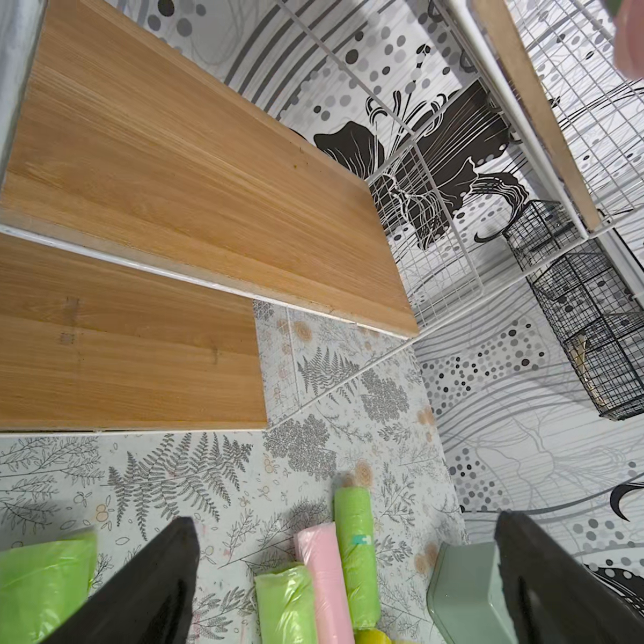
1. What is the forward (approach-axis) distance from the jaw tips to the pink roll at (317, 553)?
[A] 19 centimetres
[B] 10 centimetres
A
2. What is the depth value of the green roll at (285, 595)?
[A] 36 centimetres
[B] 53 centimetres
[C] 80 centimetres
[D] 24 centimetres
A
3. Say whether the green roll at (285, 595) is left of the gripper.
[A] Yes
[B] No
A
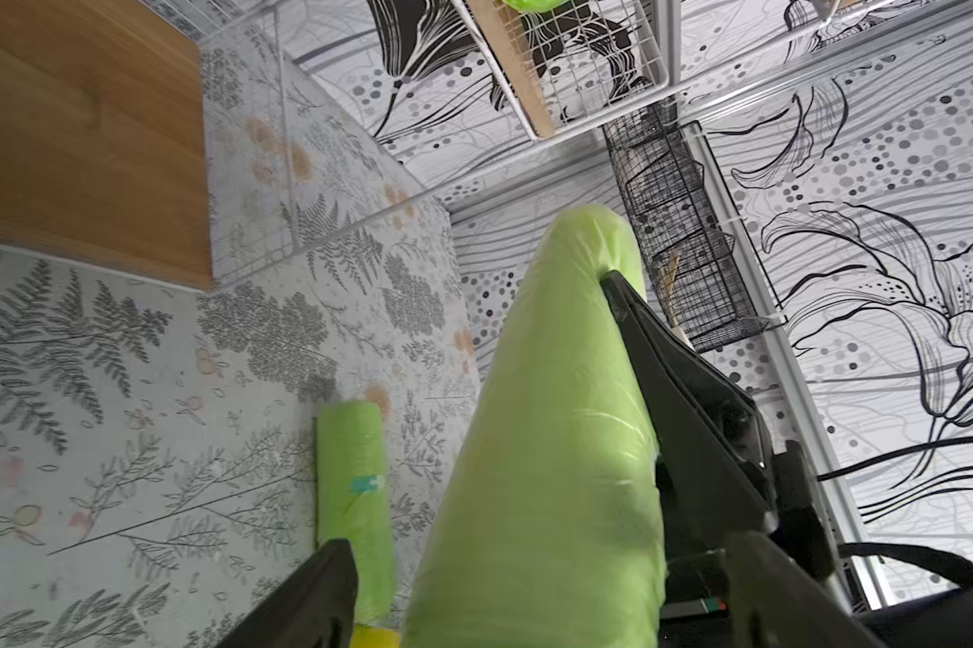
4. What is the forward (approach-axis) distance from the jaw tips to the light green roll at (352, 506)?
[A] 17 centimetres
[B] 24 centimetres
A
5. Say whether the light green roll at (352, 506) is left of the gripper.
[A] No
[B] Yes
B
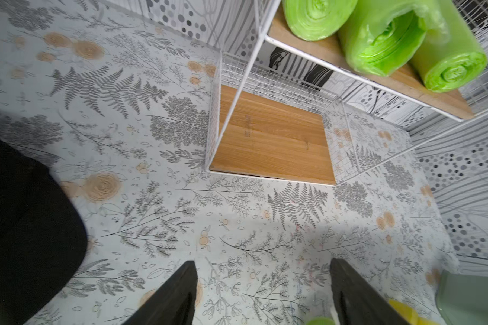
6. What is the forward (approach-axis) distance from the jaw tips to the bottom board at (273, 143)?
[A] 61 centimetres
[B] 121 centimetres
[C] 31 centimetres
C
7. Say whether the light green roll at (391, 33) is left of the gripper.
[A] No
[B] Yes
A
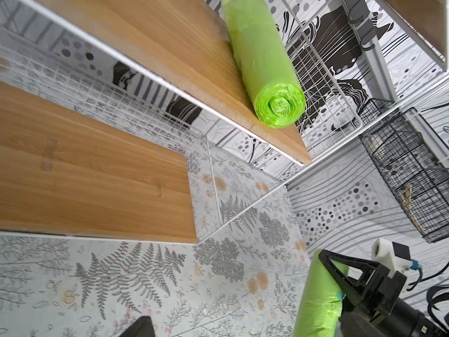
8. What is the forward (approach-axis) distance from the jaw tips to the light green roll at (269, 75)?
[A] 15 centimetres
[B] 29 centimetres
A
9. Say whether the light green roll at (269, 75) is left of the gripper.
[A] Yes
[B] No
B
